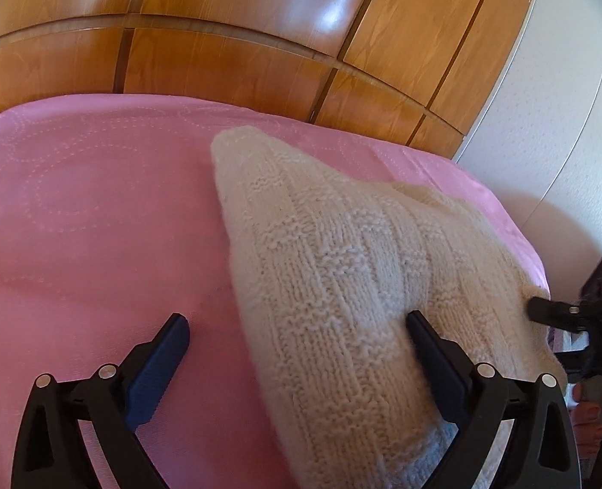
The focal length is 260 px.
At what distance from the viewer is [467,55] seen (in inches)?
21.44

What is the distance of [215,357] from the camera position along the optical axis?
112 millimetres

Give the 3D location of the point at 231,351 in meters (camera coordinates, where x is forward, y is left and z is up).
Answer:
(0.117, 0.033, -0.051)

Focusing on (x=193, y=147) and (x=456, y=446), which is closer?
(x=456, y=446)

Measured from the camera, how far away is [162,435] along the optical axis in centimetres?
7.6

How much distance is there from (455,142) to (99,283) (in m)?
1.136

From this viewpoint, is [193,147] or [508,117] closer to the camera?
[193,147]

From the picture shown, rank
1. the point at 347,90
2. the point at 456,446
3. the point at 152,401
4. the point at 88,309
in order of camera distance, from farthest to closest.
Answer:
1. the point at 347,90
2. the point at 88,309
3. the point at 152,401
4. the point at 456,446

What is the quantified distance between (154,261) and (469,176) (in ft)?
3.015

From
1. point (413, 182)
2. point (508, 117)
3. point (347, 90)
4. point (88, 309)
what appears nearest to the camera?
point (88, 309)

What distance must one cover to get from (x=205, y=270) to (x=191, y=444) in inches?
3.72

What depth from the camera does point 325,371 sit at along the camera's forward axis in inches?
3.43

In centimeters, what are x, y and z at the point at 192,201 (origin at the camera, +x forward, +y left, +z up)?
(18.2, 7.8, 3.1)

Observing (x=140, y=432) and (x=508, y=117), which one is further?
(x=508, y=117)

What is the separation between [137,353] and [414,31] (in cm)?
72.8

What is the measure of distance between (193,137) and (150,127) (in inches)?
2.11

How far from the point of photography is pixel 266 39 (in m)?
0.352

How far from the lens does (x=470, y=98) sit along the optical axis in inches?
28.00

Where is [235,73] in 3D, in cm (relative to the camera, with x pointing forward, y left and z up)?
(37.8, 11.0, 29.1)

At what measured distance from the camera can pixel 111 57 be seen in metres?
0.246

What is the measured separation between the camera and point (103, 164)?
171mm

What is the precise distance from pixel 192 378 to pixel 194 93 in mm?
431

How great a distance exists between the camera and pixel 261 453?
86 mm
